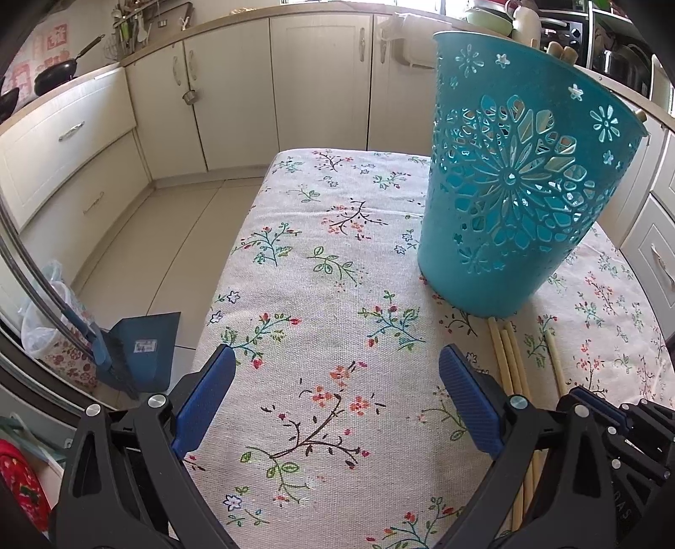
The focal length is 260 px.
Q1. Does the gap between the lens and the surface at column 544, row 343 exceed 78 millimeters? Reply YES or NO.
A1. YES

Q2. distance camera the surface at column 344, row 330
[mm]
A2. Roughly 153 millimeters from the viewpoint.

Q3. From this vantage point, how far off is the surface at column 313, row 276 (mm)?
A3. Its depth is about 180 millimeters.

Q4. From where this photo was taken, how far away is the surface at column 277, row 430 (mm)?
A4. The depth is 112 millimeters.

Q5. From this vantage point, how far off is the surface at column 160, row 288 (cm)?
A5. Looks like 71.0 centimeters.

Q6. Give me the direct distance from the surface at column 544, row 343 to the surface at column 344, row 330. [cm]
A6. Looks like 15.2 centimeters.

